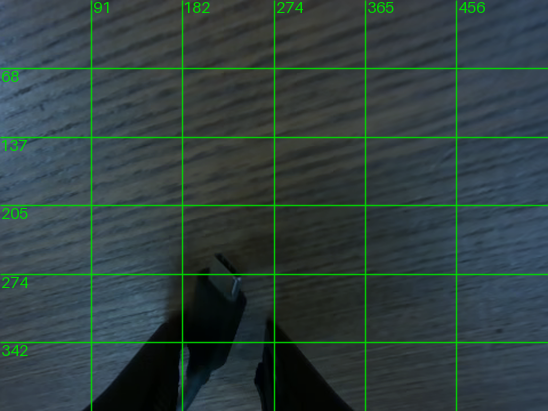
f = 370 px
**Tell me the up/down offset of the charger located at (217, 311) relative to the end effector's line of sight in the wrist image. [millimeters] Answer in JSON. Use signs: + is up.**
{"up_mm": 13}

